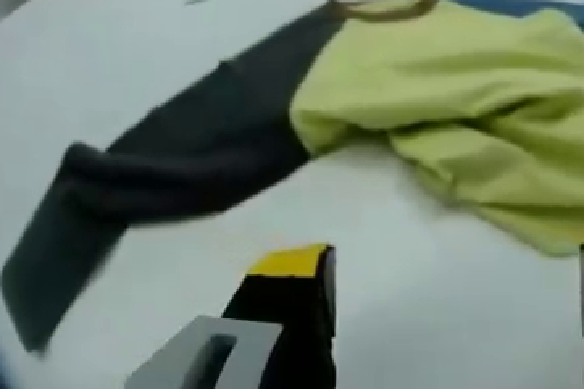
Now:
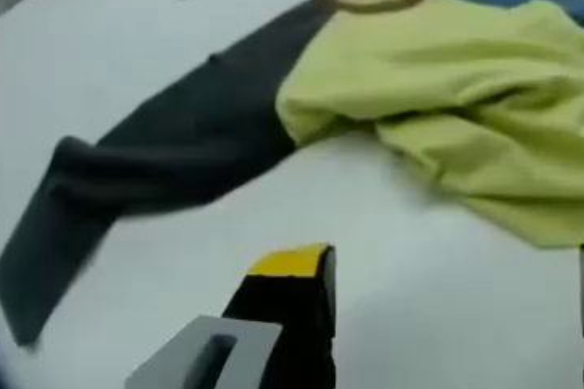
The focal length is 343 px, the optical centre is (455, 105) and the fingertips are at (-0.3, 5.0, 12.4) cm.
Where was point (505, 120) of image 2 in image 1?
[517, 130]
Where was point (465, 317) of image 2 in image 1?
[476, 322]
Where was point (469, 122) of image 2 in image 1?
[481, 133]
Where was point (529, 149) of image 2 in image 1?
[541, 159]
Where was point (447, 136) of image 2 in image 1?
[460, 146]
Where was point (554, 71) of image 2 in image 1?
[564, 82]
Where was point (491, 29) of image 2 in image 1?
[501, 39]
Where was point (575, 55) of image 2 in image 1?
out of view
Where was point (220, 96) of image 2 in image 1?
[231, 104]
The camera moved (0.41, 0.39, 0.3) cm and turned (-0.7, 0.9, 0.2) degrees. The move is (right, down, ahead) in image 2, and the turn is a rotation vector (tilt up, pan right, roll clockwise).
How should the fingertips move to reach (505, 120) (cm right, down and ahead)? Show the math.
In image 1: (517, 130)
Lens distortion: small
Without the rotation = (517, 130) rotated by (0.7, -0.9, -0.2) degrees = (511, 126)
Disparity in x = 511 - 505 = 6 px, too small to triangulate
Depth by eye ≈ 19.9 cm
Right of the camera = (x - centre x) × depth / focal length = (505 - 455) × 19.9 / 343 = 2.9 cm
Down from the camera = (y - centre y) × depth / focal length = (120 - 105) × 19.9 / 343 = 0.9 cm
From the fingertips = (right, down, depth) - fingertips = (2.9, 0.9, 19.9) - (-0.3, 5.0, 12.4) = (3.2, -4.1, 7.5) cm
If I closed now, would that point be between the fingertips? no
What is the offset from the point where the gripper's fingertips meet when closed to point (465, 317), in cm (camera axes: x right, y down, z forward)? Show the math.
In image 1: (476, 322)
Lens distortion: too large to triangulate
Depth by eye ≈ 14.0 cm
Right of the camera ≈ 0.5 cm
Down from the camera ≈ 10.0 cm
From the fingertips = (right, down, depth) - fingertips = (0.5, 10.0, 14.0) - (-0.3, 5.0, 12.4) = (0.8, 5.0, 1.6) cm
If I closed now, would that point be between the fingertips? no
